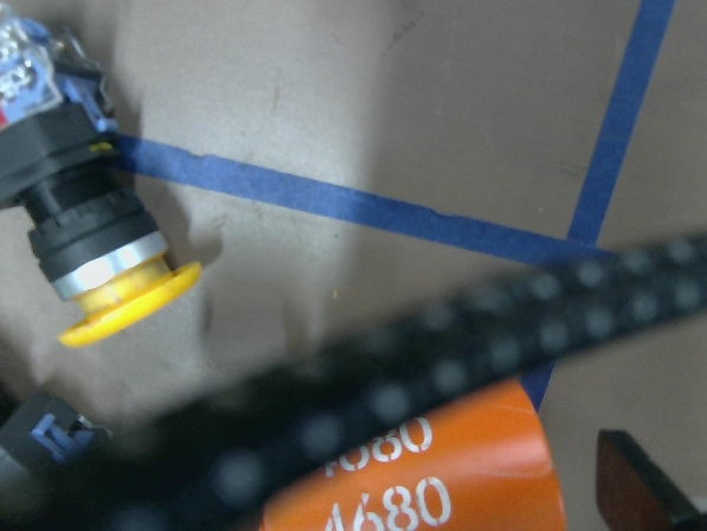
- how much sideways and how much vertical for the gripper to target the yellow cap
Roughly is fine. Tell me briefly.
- Just 72 millimeters to the left and 50 millimeters up.
